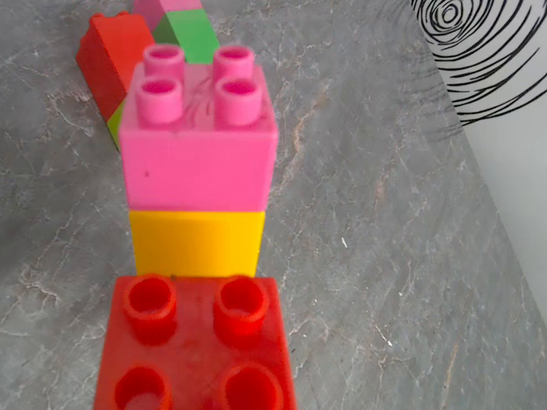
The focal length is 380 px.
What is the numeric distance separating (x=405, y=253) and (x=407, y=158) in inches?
4.21

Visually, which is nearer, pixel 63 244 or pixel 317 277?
pixel 63 244

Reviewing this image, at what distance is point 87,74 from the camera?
19.9 cm

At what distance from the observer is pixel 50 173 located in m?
0.174

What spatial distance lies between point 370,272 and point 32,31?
30.2 centimetres

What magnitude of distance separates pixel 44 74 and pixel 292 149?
190mm

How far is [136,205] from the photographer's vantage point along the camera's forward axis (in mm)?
80

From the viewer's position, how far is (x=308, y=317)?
0.283 m

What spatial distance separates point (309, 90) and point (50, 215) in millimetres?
253

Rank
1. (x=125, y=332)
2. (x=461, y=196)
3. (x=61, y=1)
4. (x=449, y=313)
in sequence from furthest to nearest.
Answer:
(x=461, y=196) > (x=449, y=313) > (x=61, y=1) > (x=125, y=332)

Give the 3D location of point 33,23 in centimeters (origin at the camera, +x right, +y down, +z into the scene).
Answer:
(-13.0, -9.3, 18.8)

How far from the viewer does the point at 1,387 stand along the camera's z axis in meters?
0.136

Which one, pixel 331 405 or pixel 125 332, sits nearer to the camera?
pixel 125 332

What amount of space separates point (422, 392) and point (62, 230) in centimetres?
33.0

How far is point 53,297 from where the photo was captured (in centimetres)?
16.1

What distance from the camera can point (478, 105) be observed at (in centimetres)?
62.7

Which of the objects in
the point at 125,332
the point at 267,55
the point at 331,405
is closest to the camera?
the point at 125,332

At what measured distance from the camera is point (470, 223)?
1.711 ft

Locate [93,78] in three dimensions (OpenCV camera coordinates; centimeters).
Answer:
(-10.0, -6.6, 19.8)

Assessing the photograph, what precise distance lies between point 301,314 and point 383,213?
154mm

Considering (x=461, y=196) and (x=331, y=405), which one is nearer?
(x=331, y=405)

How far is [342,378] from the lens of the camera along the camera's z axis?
29.1 centimetres

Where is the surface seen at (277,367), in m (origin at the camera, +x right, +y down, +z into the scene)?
(0.000, 0.028, 0.070)
